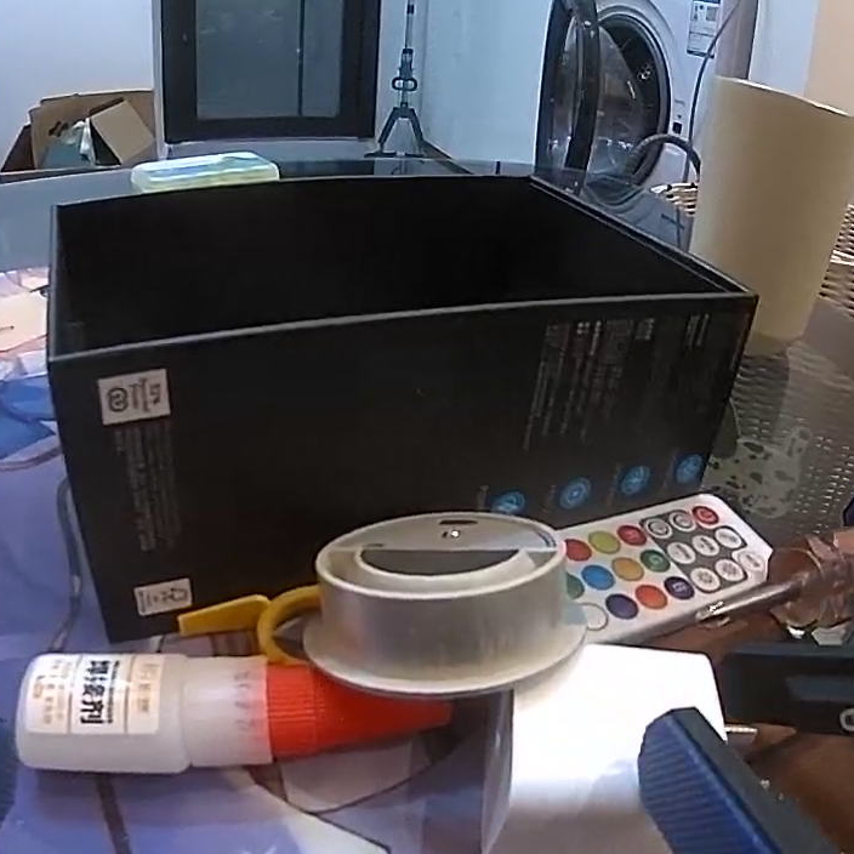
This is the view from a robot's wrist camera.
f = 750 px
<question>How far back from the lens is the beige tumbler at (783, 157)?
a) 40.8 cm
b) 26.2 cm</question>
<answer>b</answer>
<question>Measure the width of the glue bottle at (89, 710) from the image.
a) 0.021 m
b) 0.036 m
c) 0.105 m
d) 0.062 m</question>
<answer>a</answer>
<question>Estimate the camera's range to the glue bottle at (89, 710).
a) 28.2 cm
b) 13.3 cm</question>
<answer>b</answer>
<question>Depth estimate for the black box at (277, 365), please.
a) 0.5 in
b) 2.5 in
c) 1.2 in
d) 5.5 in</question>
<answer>d</answer>
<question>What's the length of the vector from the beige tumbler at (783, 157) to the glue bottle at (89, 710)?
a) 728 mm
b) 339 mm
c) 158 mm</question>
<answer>b</answer>
